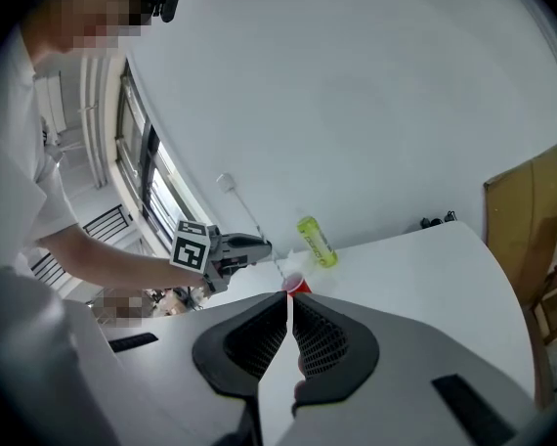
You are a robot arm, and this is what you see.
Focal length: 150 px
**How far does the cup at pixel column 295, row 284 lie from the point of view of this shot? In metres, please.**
Approximately 0.381m

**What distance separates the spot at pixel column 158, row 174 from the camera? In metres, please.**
Approximately 1.719m

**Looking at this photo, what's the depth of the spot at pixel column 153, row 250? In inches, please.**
Approximately 117.0in

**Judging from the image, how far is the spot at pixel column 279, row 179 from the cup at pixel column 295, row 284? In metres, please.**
Approximately 0.429m

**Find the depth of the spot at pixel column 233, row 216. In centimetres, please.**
Approximately 89.2cm

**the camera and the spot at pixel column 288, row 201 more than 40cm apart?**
Yes

